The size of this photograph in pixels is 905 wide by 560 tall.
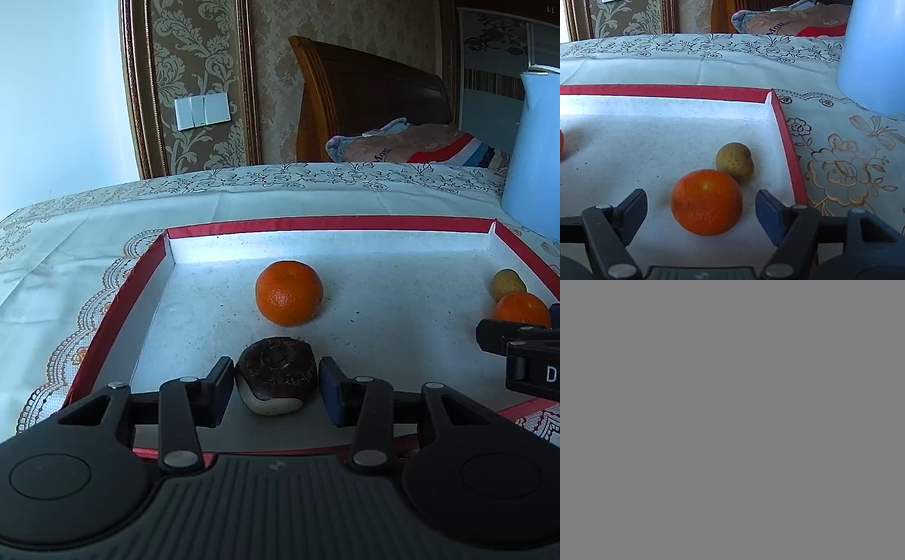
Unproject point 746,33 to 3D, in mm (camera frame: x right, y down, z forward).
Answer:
(63, -415, 990)

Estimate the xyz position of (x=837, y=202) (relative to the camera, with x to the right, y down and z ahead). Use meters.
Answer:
(0.081, 0.048, 0.191)

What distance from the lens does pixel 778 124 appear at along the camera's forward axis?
0.224 meters

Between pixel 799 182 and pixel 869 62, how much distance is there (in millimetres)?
220

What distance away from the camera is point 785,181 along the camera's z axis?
18.9 cm

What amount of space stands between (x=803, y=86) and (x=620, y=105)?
23.0 cm

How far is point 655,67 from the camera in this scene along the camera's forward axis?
1.232ft

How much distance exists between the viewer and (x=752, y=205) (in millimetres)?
185

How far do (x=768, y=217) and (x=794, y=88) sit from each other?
25.6cm

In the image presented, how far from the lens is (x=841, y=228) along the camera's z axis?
8.6 cm

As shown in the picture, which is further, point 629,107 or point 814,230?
point 629,107

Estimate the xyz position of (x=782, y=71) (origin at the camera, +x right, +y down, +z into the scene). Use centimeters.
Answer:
(7.5, -10.0, 38.2)

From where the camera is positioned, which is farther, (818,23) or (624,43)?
(818,23)

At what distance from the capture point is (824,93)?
336 millimetres

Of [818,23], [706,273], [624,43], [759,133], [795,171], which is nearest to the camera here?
[706,273]

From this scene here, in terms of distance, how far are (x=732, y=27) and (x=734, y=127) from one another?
3.094 feet

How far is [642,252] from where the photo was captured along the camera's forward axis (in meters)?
0.148

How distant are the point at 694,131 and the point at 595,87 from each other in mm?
117

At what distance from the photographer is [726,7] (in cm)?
105.1

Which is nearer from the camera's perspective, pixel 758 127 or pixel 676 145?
pixel 676 145

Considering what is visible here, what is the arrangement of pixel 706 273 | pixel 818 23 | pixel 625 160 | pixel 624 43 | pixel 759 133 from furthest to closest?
pixel 818 23
pixel 624 43
pixel 759 133
pixel 625 160
pixel 706 273

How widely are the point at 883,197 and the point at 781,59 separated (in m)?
0.300

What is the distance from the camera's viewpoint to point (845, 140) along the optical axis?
0.255 meters
